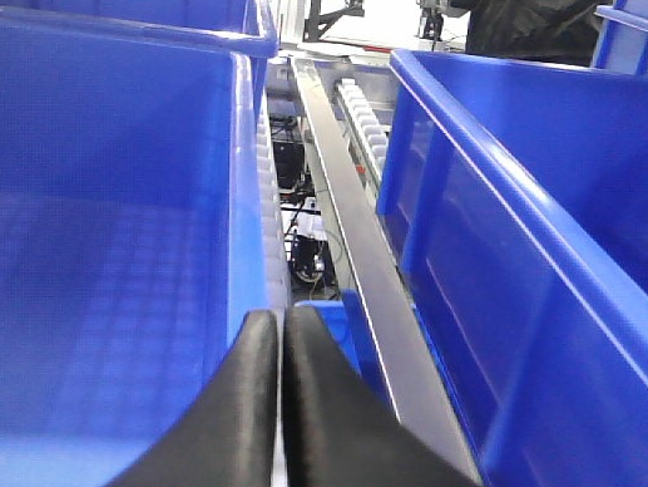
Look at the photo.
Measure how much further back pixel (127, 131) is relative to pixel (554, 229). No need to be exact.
around 23 cm
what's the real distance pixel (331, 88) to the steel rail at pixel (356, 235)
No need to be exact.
around 61 cm
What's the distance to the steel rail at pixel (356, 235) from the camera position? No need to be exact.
around 52 cm
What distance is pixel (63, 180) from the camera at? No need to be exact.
around 54 cm
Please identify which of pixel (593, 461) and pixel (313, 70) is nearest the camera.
pixel (593, 461)
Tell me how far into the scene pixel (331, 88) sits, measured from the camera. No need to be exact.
around 108 cm
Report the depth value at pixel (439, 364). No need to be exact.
around 44 cm
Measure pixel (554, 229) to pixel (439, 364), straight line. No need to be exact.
around 17 cm
